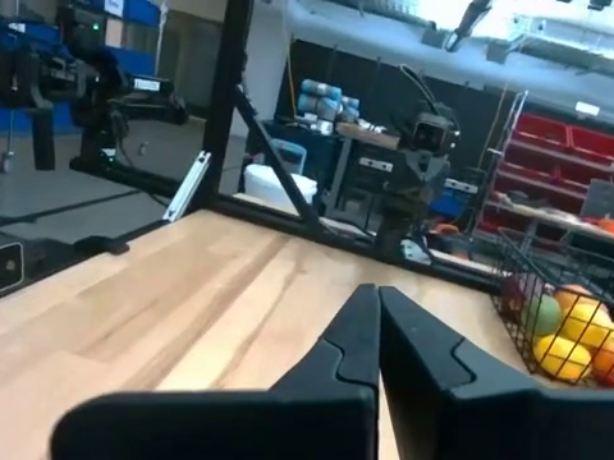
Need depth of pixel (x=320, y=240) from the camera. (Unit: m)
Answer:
Approximately 0.784 meters.
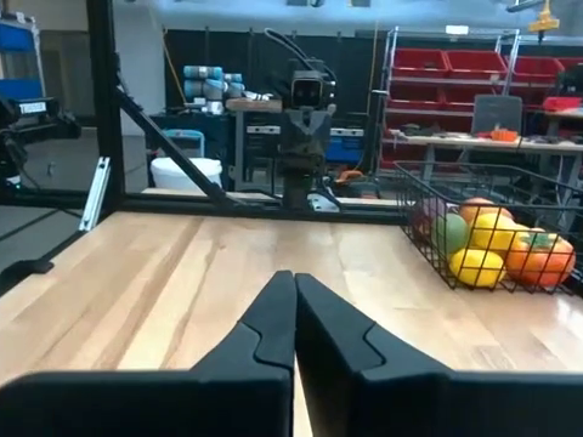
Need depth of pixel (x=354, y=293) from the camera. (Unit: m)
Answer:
Approximately 0.510 meters.
